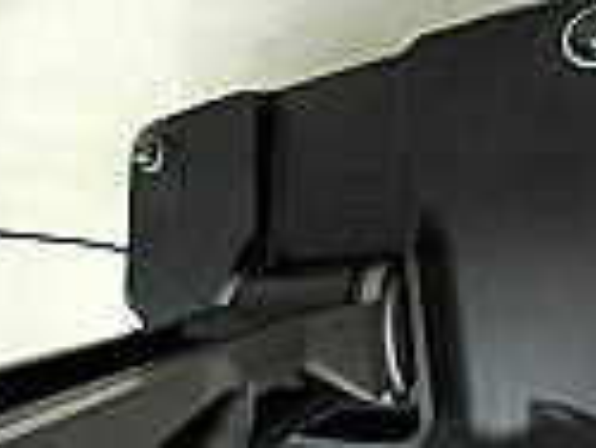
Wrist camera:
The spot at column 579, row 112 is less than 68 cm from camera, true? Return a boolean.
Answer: true
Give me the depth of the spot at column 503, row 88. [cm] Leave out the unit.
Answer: 39.4
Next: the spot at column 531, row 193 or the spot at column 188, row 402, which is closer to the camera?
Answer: spot at column 188, row 402
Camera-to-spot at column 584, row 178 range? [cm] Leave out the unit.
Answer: 35.9
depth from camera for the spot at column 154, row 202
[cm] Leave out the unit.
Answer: 61.4
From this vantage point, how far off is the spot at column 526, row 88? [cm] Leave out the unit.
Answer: 38.5
